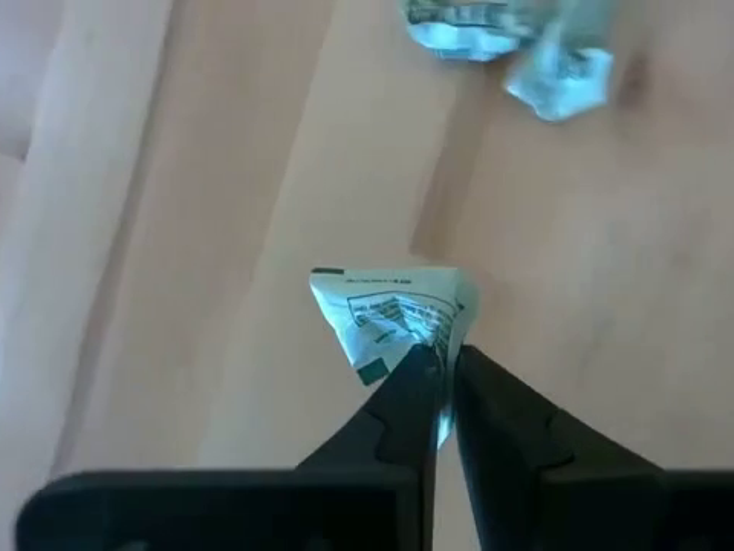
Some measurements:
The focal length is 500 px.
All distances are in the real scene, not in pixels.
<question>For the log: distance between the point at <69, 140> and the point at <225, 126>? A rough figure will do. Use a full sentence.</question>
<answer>A straight line from the point at <69, 140> to the point at <225, 126> would be 52 mm long.</answer>
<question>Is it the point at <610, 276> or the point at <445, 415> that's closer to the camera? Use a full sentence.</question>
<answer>Checking the point at <610, 276> against the point at <445, 415>, the one with less depth is the point at <445, 415>.</answer>
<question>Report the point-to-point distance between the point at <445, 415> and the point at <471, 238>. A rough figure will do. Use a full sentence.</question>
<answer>The estimated distance from the point at <471, 238> to the point at <445, 415> is 64 mm.</answer>
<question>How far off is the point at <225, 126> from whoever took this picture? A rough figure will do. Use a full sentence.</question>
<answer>From the lens, the point at <225, 126> is about 155 mm away.</answer>
